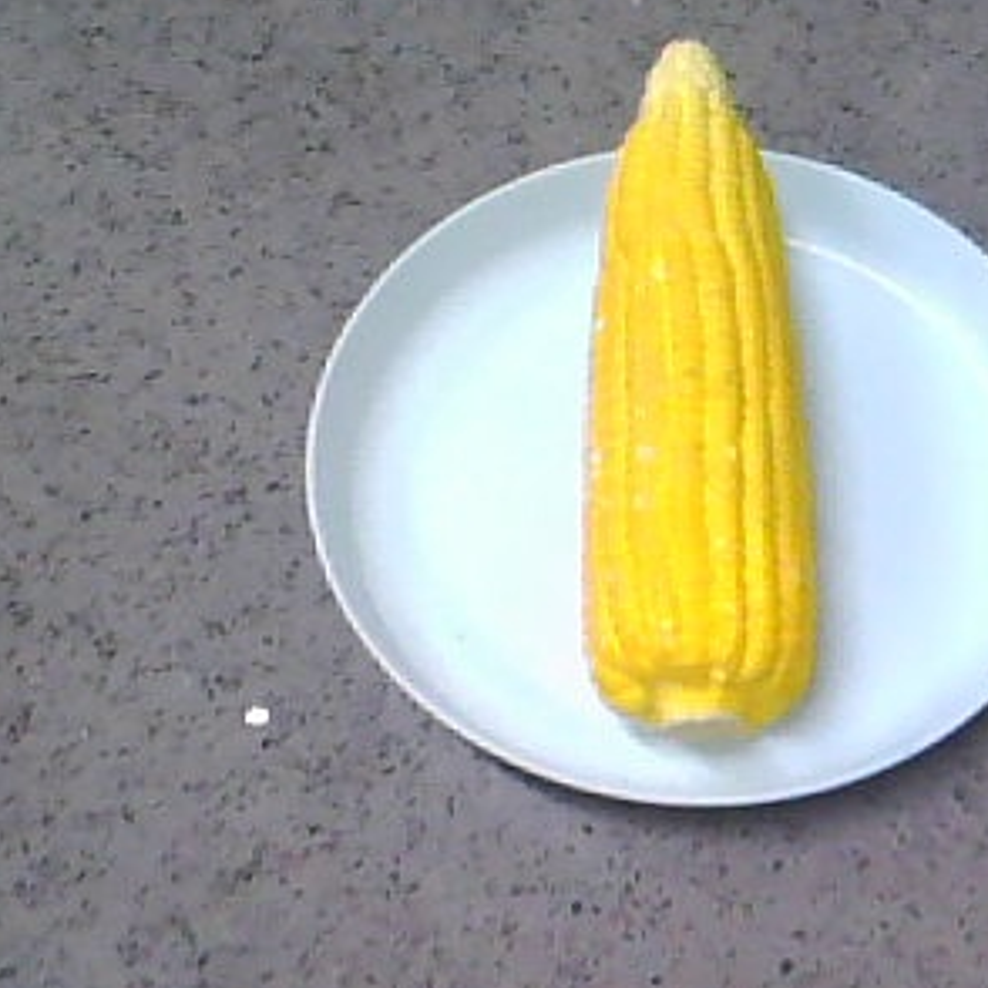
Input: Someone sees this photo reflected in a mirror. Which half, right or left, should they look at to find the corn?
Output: left
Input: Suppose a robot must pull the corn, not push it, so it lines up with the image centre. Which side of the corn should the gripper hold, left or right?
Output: left
